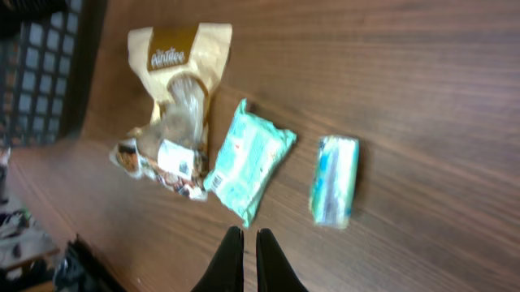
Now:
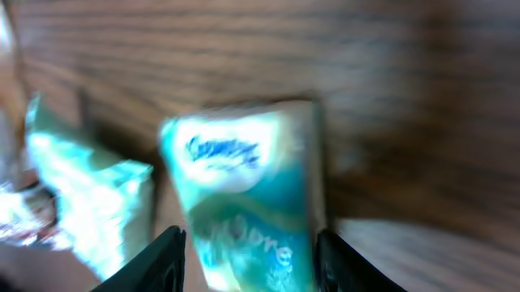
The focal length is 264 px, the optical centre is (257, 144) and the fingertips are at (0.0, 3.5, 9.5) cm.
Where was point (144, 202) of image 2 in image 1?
[284, 154]
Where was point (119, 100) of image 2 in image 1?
[277, 110]
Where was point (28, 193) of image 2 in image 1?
[197, 153]
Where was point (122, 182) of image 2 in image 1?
[283, 138]
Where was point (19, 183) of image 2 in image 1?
[196, 146]
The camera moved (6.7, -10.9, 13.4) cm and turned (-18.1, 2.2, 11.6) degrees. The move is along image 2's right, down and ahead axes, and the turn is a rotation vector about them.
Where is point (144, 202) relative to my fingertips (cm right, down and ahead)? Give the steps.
Same point in image 1: (284, 154)
Lens distortion: small
Corrected for the turn = (284, 154) rotated by (18.1, -2.2, -11.6) degrees = (268, 64)
Shift in y = 64 - 202 = -138 px
Pixels from centre = 64 - 144 = -80 px
Depth = (focal length * move down - pixels from centre * move ahead) / shift = (264 * (-10.9) - (-80) * 13.4) / (-138) = (-2877.6 - (-1072)) / (-138) = -1805.6 / (-138) = 13.1 cm
Right of the camera = (x - centre x) * depth / focal length = (144 - 257) * 13.1 / 264 = -5.6 cm
Down from the camera = (y - centre y) * depth / focal length = (202 - 144) * 13.1 / 264 = 2.9 cm
From the fingertips = (right, down, depth) - fingertips = (-5.6, 2.9, 13.1) - (0.0, 3.5, 9.5) = (-5.6, -0.6, 3.6) cm
Is that point where the fingertips would close? no
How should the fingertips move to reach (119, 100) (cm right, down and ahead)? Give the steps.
Same point in image 1: (277, 110)
Lens distortion: small
Corrected for the turn = (277, 110) rotated by (18.1, -2.2, -11.6) degrees = (251, 16)
Shift in x = 251 - 119 = 132 px
Pixels from centre = 251 - 257 = -6 px
Depth = (focal length * move right - pixels from centre * move ahead) / shift = (264 * 6.7 - (-6) * 13.4) / 132 = (1768.8 - (-80.4)) / 132 = 1849.2 / 132 = 14.0 cm
Right of the camera = (x - centre x) * depth / focal length = (119 - 257) * 14.0 / 264 = -7.3 cm
Down from the camera = (y - centre y) * depth / focal length = (100 - 144) * 14.0 / 264 = -2.3 cm
From the fingertips = (right, down, depth) - fingertips = (-7.3, -2.3, 14.0) - (0.0, 3.5, 9.5) = (-7.3, -5.8, 4.5) cm
Is that point where the fingertips would close? no
